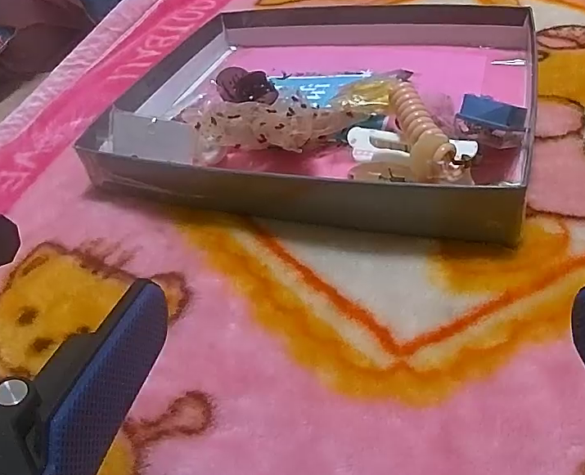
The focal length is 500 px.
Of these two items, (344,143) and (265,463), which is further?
(344,143)

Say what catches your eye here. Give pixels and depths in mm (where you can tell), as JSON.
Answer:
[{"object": "shallow grey box", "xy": [293, 201], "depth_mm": 272}, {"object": "beige spiral hair tie", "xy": [416, 118]}, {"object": "pink bear blanket", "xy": [375, 469], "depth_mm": 181}, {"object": "spotted scrunchie", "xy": [264, 122], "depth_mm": 322}]

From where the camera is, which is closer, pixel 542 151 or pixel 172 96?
pixel 542 151

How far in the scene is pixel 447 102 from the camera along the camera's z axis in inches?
11.05

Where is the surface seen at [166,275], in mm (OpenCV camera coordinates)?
(-72, 23, 282)

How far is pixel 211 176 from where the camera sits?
0.282 metres

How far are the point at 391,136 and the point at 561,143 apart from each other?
0.115 m

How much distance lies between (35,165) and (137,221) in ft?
0.555

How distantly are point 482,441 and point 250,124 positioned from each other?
237 millimetres

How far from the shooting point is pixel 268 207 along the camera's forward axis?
286mm

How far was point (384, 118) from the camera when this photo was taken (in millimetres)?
305

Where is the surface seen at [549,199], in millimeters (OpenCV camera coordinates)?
(144, -18, 257)

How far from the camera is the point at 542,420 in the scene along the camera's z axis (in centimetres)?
17.4

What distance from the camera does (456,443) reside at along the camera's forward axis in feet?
0.587

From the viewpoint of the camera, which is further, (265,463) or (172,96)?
(172,96)

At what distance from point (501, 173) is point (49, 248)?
30.0cm

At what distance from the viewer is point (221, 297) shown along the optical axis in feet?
0.849

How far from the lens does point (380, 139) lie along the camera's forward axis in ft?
0.918
